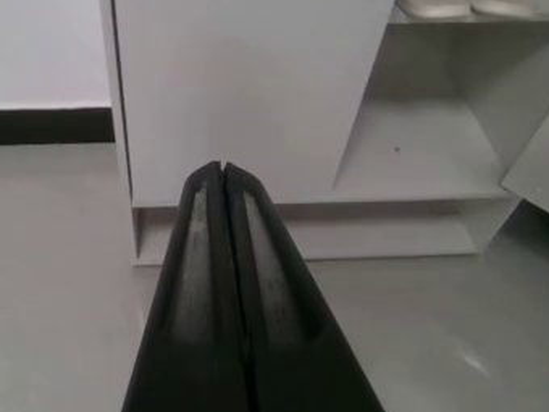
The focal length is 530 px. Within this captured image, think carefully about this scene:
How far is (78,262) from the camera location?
0.655 meters

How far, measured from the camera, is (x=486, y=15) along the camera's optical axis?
1.704ft

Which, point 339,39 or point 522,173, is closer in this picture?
point 339,39

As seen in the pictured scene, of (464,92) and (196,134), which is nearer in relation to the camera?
(196,134)

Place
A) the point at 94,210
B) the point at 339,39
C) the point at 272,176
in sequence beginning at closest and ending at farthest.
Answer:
the point at 339,39 < the point at 272,176 < the point at 94,210

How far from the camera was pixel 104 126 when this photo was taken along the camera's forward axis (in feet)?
2.473

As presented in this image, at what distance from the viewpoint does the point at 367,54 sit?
46.7cm

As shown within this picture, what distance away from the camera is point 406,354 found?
671 millimetres

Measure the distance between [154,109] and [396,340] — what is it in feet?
1.367

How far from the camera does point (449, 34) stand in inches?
30.52

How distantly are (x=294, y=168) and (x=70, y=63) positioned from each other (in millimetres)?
351

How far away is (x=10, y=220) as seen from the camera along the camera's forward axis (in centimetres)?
67.1

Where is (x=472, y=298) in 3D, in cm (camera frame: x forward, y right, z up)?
(73.8, 25.0, -11.9)

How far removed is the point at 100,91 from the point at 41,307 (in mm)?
310

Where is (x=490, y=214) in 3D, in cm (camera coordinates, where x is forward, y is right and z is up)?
(73.8, 27.1, -1.0)

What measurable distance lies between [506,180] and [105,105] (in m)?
0.519

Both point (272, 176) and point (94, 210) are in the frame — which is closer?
point (272, 176)

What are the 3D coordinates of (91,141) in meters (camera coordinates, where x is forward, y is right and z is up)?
(0.765, -0.277, 0.098)

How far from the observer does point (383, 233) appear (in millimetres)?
756

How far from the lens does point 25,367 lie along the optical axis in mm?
563

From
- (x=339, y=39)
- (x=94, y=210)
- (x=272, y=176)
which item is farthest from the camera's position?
(x=94, y=210)

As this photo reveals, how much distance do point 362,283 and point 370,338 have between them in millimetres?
75

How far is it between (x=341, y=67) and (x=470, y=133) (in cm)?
30.1
